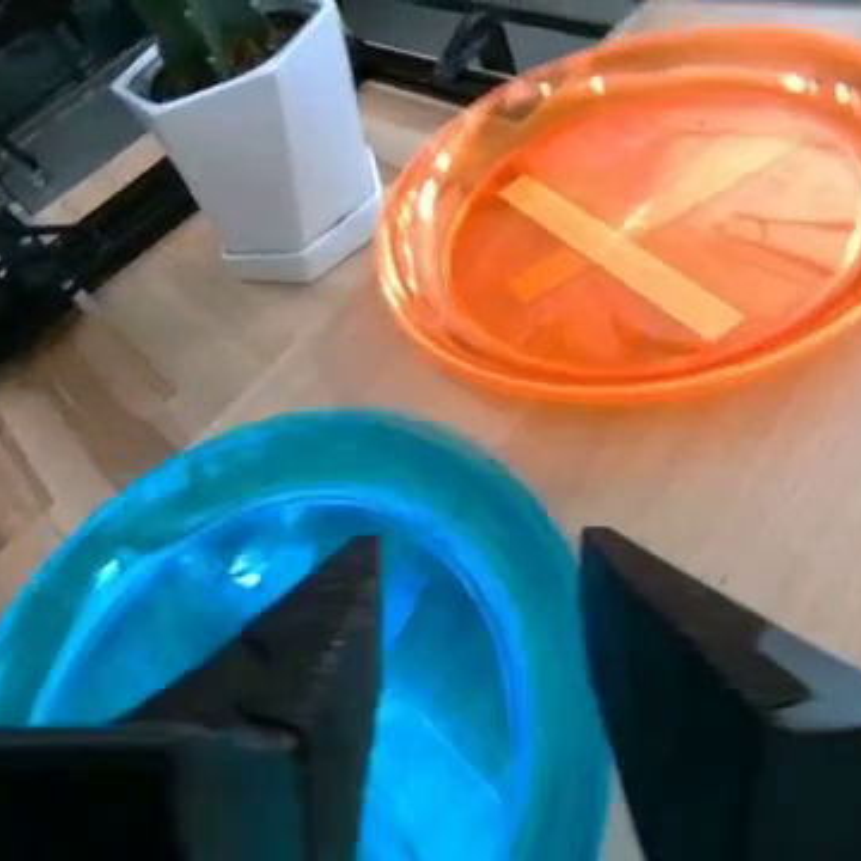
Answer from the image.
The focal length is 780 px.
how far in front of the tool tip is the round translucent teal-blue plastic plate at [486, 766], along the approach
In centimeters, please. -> 2.4 cm
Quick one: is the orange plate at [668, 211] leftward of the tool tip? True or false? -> False
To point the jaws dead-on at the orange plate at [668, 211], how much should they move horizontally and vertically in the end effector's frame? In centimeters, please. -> Right: 6.4 cm, up: 3.6 cm
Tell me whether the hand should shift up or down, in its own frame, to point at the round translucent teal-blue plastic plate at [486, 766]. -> Down
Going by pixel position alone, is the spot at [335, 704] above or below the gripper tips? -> Below
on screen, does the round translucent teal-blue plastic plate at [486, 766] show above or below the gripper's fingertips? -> Below
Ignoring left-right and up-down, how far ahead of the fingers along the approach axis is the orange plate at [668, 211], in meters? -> 0.142 m
